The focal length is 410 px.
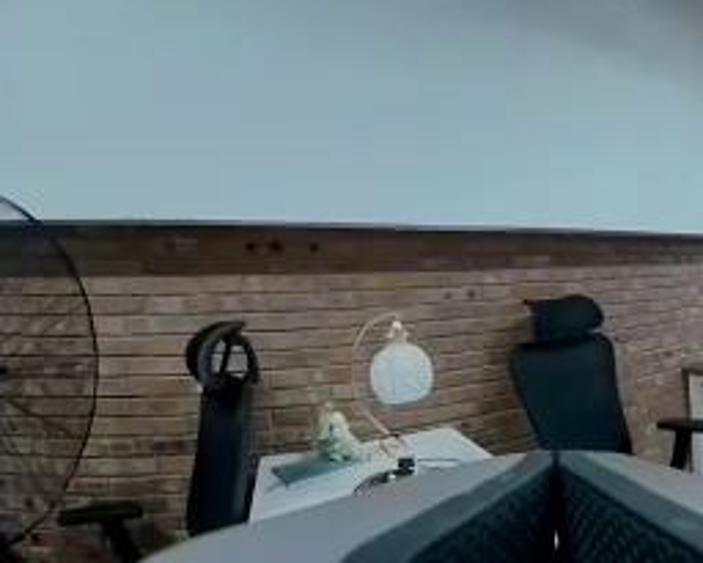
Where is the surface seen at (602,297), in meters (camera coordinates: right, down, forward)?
(1.027, 0.084, 1.516)

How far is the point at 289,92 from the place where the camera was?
1.308 m

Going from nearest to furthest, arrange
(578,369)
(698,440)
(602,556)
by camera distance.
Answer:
(602,556)
(578,369)
(698,440)

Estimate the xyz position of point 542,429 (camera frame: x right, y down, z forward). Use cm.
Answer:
(56.4, 49.0, 118.7)

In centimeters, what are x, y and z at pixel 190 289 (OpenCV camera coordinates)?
(-49.6, 2.7, 138.4)

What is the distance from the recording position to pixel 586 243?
1526 mm

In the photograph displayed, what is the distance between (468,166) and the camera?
1352 mm

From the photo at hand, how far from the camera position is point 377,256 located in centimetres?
144.0

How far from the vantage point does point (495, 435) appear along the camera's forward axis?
1.427m

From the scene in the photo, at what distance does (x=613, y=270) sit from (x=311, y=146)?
131.1 centimetres

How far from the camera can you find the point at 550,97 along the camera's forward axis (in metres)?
1.407

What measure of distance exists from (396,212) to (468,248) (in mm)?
330

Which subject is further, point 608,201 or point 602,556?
point 608,201

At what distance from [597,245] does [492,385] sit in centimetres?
75.8

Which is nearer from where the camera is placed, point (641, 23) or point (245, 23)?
point (245, 23)

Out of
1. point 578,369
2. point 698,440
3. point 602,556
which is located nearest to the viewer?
point 602,556

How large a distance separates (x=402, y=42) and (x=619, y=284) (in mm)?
1336

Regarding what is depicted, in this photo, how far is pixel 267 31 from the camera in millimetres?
1313

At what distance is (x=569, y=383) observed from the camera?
4.157 ft

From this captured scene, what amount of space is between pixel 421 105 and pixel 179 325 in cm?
102.9

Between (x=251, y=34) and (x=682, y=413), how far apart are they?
94.95 inches

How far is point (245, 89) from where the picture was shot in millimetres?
1297
